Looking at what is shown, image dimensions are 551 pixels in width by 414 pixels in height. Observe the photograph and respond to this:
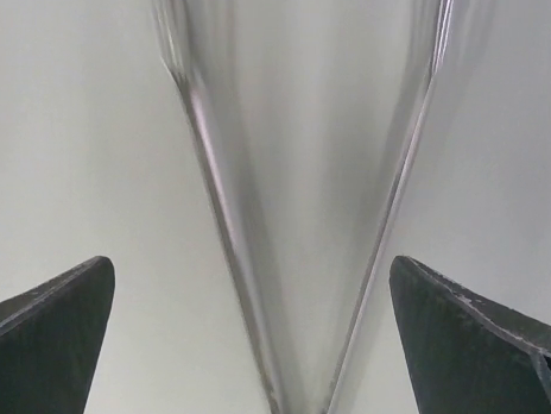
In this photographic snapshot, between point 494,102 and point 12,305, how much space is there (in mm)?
226

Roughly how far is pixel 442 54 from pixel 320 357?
0.17m

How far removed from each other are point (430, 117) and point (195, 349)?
0.608 feet

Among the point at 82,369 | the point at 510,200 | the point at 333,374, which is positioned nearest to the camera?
the point at 82,369

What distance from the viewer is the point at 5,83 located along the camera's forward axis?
277 mm

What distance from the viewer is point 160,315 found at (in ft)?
0.91

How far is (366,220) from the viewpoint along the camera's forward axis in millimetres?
250

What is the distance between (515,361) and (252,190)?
19.0 centimetres

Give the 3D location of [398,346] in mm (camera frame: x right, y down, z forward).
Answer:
(67, 76, 255)

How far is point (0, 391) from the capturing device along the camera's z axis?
0.08 meters

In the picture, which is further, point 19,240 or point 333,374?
point 19,240

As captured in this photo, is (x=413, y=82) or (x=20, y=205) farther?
(x=20, y=205)

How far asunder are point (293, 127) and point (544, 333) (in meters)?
0.18

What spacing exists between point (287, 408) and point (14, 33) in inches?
10.83

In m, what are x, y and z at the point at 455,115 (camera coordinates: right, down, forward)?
(0.091, -0.046, 0.236)

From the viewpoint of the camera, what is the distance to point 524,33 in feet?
0.74

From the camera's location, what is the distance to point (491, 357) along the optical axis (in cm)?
8.8

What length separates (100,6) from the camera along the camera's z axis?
261mm

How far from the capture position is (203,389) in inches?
10.95

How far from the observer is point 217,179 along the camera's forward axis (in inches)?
10.28

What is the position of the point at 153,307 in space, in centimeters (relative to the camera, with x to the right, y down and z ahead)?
(-7.3, 6.0, 27.7)

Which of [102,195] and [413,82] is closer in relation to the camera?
[413,82]

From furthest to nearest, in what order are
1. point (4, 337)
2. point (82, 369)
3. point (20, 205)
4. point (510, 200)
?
point (20, 205)
point (510, 200)
point (82, 369)
point (4, 337)
